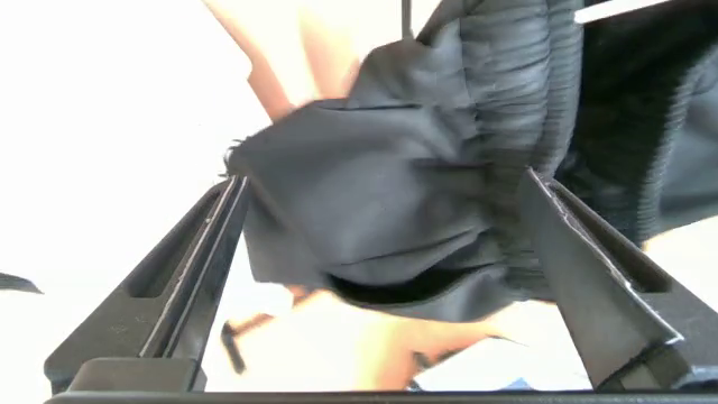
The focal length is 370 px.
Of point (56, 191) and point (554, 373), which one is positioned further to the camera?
point (554, 373)

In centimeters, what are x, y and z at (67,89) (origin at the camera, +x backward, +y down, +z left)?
(-33.1, -10.3, 26.6)

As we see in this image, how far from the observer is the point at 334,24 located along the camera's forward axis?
0.77m

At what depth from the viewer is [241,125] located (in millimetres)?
647

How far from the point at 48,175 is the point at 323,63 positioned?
69.0 centimetres

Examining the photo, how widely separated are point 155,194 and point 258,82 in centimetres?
39.6

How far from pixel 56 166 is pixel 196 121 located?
22.7 centimetres

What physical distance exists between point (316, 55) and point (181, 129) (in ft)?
1.56

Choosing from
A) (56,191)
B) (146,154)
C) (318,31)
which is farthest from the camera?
(318,31)

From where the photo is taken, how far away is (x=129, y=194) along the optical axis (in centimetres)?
40.3

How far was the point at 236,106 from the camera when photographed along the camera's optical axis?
63.2 cm

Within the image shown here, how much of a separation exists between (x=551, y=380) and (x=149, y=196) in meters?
0.95

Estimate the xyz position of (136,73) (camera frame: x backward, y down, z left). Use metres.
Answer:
(-0.413, -0.146, 0.253)

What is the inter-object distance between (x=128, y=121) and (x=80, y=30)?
9.4 cm

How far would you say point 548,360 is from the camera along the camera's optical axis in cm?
89.4

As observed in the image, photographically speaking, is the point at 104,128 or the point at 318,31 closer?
the point at 104,128

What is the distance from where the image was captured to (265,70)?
0.74 meters

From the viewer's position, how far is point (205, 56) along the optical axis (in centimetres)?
54.6

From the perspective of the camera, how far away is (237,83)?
0.64m

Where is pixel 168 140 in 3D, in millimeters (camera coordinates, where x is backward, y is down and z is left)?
(-469, -78, 244)

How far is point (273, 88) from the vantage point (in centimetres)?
78.6

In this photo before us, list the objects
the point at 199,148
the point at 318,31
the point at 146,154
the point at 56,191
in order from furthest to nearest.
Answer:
the point at 318,31
the point at 199,148
the point at 146,154
the point at 56,191

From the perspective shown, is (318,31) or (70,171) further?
(318,31)
